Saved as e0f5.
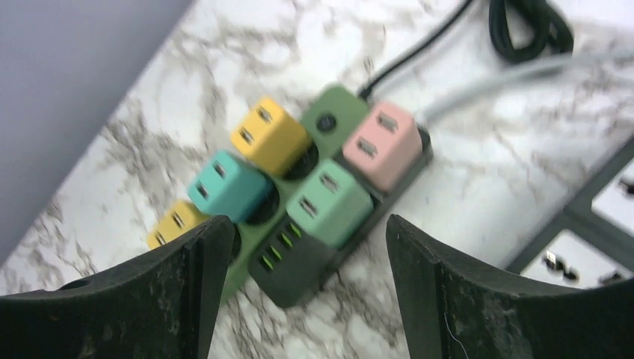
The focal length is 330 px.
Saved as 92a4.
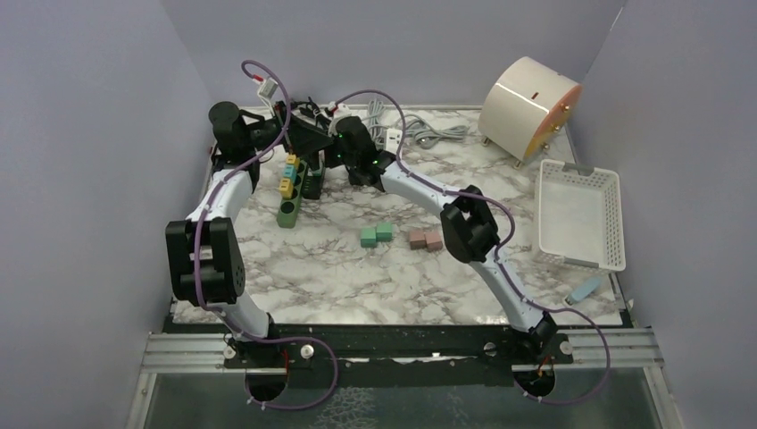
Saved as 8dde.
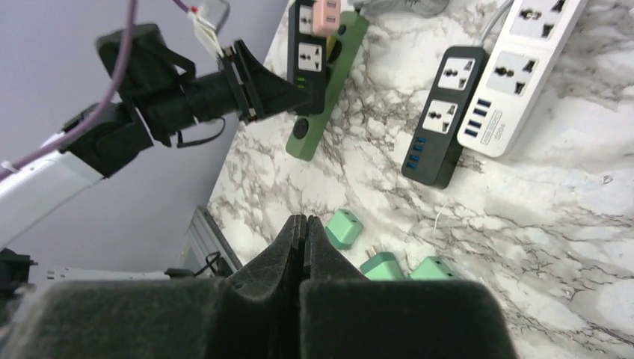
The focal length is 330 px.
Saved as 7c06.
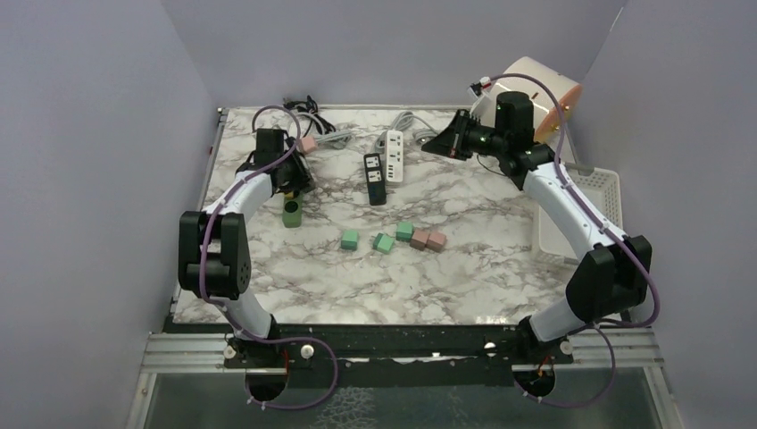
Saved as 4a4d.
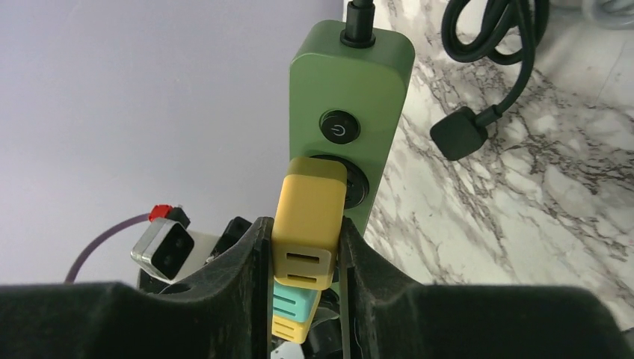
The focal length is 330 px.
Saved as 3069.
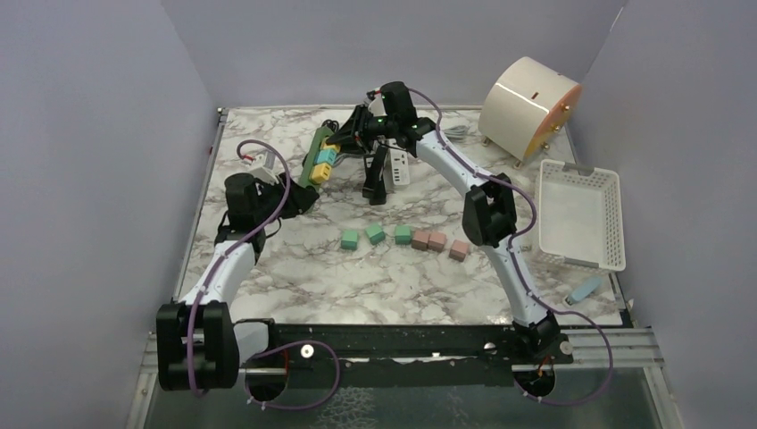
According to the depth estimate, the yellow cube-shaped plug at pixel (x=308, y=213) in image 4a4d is 5.0 in from the camera.
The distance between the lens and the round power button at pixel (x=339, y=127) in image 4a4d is 5.1 in.
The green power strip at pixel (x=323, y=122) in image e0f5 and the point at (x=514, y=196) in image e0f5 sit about 5.6 in from each other.
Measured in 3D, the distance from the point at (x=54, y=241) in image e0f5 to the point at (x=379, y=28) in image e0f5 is 16.6 in.
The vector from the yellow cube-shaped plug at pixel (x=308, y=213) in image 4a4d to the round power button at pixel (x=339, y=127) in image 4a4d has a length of 1.4 in.
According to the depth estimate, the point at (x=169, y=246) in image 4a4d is 11.0 in from the camera.
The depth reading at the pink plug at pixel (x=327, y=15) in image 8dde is 16.4 in.
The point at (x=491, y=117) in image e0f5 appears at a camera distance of 9.3 in.
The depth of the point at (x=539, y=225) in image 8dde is 12.2 in.
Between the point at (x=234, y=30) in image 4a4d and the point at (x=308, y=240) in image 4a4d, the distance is 17.8 in.
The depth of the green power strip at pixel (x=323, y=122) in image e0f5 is 9.4 in.
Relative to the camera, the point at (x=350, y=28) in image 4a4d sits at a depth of 4.5 in.
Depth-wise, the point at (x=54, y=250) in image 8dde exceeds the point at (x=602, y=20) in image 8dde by 15.9 in.
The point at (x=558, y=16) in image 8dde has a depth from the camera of 10.6 in.
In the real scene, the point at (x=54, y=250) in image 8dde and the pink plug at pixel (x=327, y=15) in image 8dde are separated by 29.5 in, point to point.
